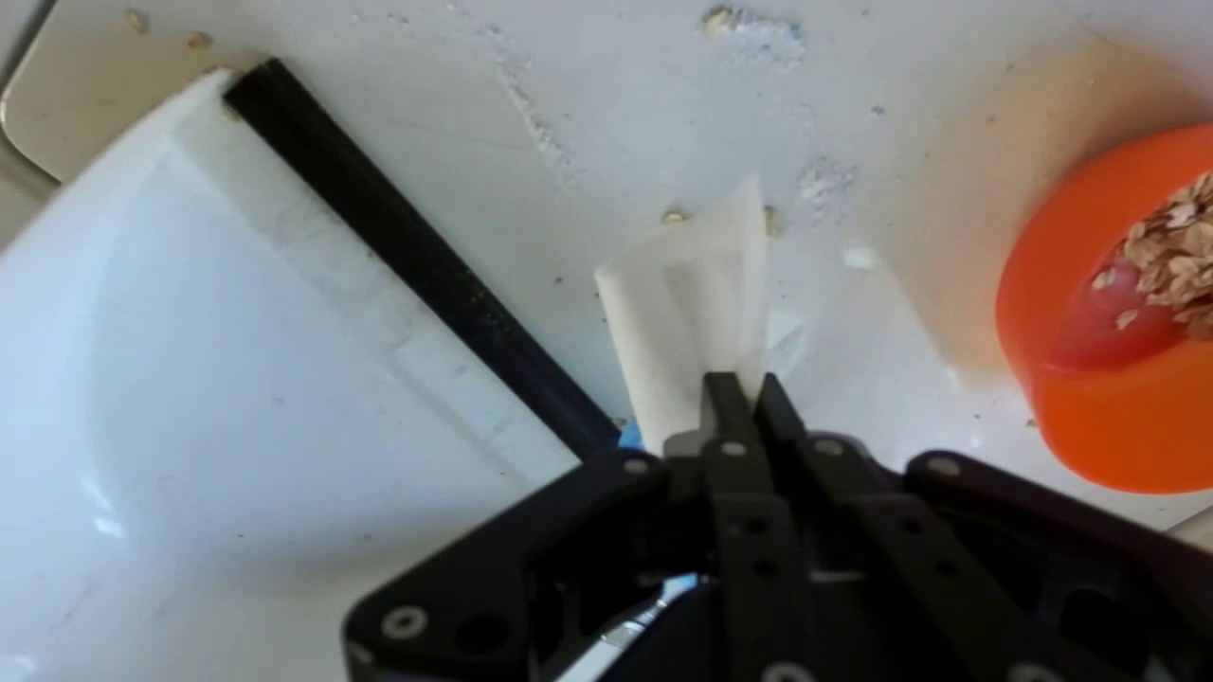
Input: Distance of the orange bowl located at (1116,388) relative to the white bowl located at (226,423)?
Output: 31.9 cm
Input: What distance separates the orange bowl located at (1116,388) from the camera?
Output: 24.4 cm
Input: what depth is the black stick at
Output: 19.7 cm
